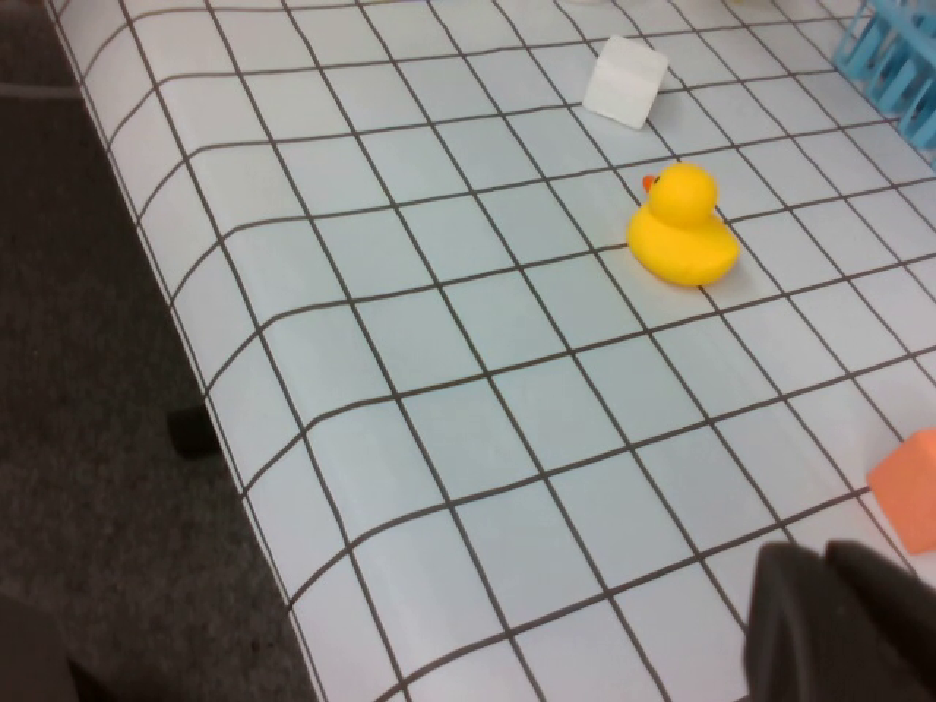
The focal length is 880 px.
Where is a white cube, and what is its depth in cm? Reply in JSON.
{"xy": [625, 81], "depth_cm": 45.1}
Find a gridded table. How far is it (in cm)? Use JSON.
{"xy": [439, 366], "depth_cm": 34.8}
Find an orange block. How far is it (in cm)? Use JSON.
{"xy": [908, 471], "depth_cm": 33.6}
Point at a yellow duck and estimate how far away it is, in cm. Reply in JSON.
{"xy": [680, 225], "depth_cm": 39.1}
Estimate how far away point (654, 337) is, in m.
0.383
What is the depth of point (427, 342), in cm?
35.4
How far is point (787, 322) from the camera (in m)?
0.405
